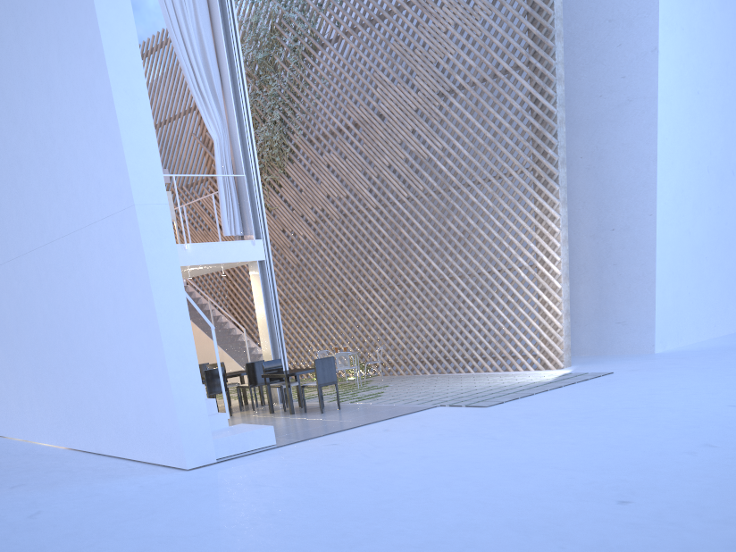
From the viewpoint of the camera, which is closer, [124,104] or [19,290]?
[124,104]

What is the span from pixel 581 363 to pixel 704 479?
4.56m

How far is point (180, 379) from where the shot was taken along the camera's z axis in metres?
4.14

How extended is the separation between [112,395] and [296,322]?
461 centimetres

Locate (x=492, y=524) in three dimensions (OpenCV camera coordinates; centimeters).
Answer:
(43, 81, 243)

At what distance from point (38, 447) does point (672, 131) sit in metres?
6.13

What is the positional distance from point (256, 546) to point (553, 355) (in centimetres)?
489

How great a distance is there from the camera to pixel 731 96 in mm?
8230

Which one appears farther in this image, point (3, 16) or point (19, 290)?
point (19, 290)

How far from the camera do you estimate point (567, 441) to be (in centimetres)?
368

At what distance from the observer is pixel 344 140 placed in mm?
8505

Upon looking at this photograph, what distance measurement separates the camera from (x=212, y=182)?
10039 millimetres

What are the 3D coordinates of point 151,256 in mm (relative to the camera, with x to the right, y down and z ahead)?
(-1134, -89, 4144)

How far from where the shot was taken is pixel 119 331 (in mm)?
4511

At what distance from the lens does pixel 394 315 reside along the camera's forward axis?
815 centimetres

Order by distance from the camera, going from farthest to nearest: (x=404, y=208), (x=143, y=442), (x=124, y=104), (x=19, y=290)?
(x=404, y=208)
(x=19, y=290)
(x=143, y=442)
(x=124, y=104)

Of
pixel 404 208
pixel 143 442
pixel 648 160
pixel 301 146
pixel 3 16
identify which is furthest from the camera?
pixel 301 146

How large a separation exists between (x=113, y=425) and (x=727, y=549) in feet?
12.8

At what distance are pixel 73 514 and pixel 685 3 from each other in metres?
6.77

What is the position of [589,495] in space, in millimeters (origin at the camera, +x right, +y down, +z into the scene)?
(831, 771, 2662)

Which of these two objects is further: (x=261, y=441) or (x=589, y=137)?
(x=589, y=137)

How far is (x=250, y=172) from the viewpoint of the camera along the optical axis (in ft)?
22.6

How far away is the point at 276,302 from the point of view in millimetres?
6894
